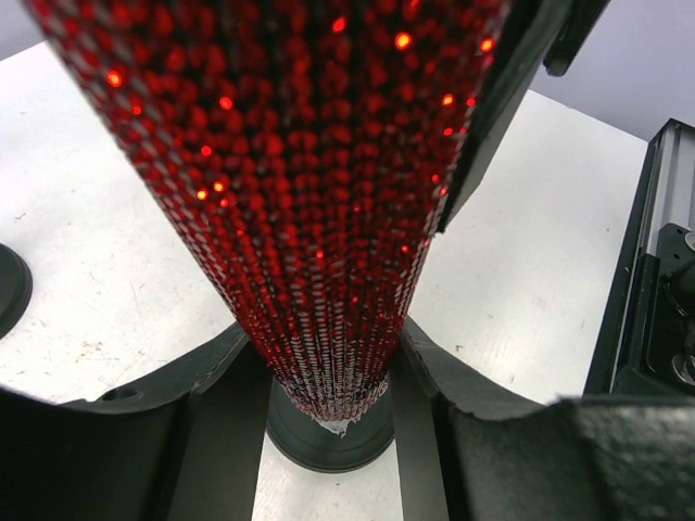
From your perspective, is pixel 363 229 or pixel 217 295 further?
pixel 217 295

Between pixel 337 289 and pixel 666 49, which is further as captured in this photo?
pixel 666 49

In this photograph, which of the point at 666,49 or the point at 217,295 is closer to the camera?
the point at 217,295

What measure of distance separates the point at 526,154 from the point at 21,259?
1.731ft

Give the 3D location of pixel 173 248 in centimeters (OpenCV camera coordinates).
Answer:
(-15.3, -1.5, 37.9)

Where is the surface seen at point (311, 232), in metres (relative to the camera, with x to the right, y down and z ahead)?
(-0.005, -0.005, 0.062)

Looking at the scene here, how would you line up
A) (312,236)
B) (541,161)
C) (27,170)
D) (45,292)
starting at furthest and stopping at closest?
(541,161) > (27,170) > (45,292) > (312,236)

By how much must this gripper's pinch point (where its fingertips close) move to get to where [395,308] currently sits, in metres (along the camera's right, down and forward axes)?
(0.016, -0.008, -0.060)

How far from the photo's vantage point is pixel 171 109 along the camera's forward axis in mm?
47

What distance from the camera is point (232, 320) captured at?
1.139 ft

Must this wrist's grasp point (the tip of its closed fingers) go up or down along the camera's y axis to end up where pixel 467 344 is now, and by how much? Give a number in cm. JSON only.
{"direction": "down", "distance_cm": 5.0}

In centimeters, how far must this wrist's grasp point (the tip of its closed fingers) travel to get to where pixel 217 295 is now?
23.2

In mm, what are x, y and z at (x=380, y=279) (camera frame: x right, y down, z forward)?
(6, 2, 75)

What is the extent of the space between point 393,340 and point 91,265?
0.340 meters

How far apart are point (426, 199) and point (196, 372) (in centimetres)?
6.0

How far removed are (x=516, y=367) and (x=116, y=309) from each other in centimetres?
33.2

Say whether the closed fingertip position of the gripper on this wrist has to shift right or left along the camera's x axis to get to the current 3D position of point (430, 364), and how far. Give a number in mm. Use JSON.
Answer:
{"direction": "right", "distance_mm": 25}

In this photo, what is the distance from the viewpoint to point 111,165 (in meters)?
0.421

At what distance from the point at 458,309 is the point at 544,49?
1.022 feet

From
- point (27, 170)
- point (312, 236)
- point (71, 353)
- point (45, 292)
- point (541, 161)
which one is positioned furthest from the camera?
point (541, 161)

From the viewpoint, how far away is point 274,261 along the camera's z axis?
0.066m

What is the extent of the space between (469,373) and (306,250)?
0.050 meters

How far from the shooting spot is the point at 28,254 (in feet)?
1.171

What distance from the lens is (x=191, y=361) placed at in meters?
0.096

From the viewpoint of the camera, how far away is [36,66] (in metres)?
0.487

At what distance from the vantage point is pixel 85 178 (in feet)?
1.340

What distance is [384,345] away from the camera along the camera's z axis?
0.335ft
